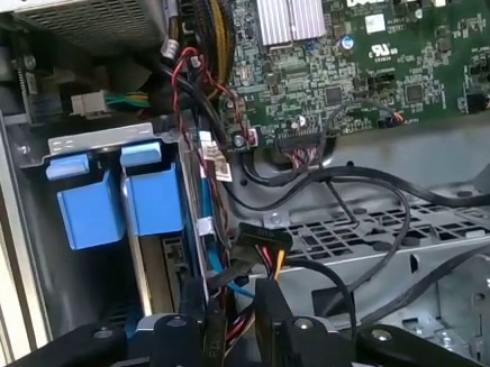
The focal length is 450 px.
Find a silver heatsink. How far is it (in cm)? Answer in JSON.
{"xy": [289, 3], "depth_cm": 30.4}
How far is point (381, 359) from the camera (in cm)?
10.0
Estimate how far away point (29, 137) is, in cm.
19.2
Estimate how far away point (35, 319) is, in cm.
18.5
